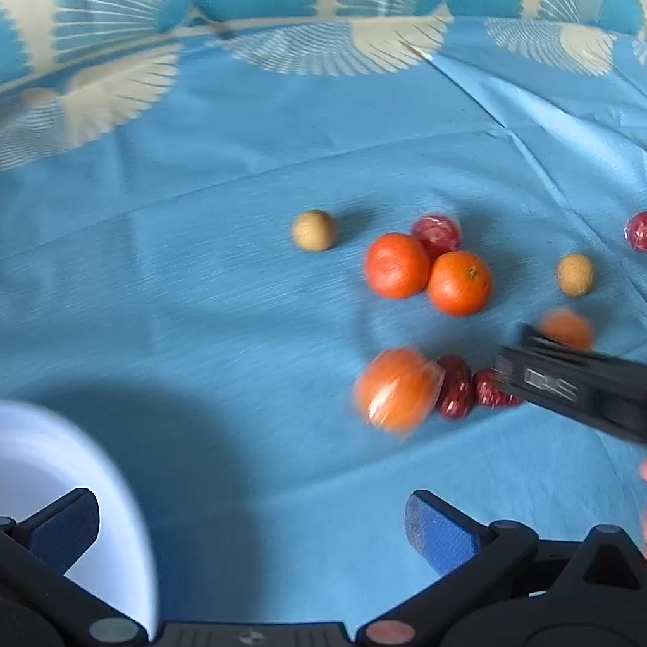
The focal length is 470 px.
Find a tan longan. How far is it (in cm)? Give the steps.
Pixel: (314, 229)
Edges: (290, 231), (336, 231)
Size in pixels = 336 - 290 = 46 px
Real size ≈ 2.7 cm
Depth = focal length · real size / size in pixels = 470 · 2.7 / 46 = 27.6 cm
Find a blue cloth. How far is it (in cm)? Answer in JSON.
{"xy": [141, 273], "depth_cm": 28.2}
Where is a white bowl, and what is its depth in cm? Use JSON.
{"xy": [3, 456], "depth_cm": 22.1}
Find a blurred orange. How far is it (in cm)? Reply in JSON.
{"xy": [395, 388], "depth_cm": 20.3}
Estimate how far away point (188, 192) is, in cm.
30.9
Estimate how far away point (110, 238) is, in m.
0.298
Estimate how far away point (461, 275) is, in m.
0.229
